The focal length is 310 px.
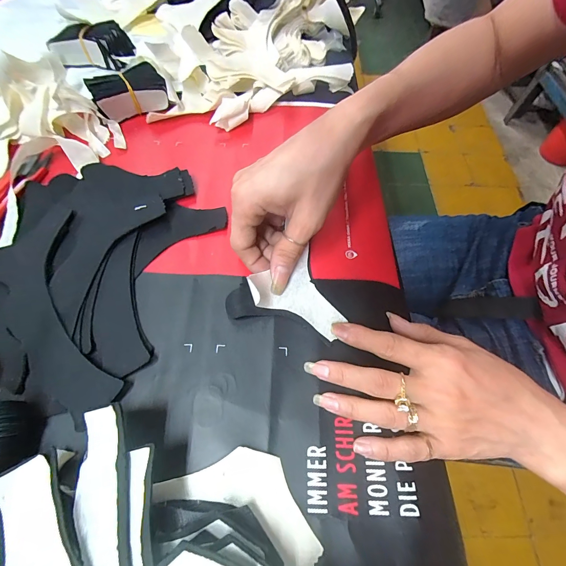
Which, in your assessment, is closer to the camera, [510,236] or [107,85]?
[107,85]

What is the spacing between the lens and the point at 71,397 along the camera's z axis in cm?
20.3

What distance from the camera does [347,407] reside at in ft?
0.674

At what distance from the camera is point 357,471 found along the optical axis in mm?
199

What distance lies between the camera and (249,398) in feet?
0.712

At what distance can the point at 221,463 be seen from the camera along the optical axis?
19.5 centimetres

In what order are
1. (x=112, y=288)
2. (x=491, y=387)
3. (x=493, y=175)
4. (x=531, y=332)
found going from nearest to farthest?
(x=491, y=387), (x=112, y=288), (x=531, y=332), (x=493, y=175)

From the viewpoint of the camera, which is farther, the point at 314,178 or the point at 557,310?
the point at 557,310

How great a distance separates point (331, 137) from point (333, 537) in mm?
248

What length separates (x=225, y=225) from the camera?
0.911ft

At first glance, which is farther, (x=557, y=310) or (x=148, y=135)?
(x=148, y=135)

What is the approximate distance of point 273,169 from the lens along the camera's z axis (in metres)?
0.208

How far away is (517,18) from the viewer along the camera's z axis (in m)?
0.255

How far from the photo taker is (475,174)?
1349 mm

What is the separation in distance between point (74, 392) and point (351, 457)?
0.611ft

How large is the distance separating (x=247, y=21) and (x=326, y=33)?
111 mm

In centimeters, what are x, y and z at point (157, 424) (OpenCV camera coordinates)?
(-8.5, 9.5, 20.9)

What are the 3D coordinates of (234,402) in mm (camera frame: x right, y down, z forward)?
(-34, 83, 215)

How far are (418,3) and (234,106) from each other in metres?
2.474

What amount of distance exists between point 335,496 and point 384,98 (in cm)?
26.8

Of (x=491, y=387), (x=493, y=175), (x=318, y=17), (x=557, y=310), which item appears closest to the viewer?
(x=491, y=387)

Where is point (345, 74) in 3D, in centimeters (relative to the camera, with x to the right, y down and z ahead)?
(7.1, -23.8, 35.5)

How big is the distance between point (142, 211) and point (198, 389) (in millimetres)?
161
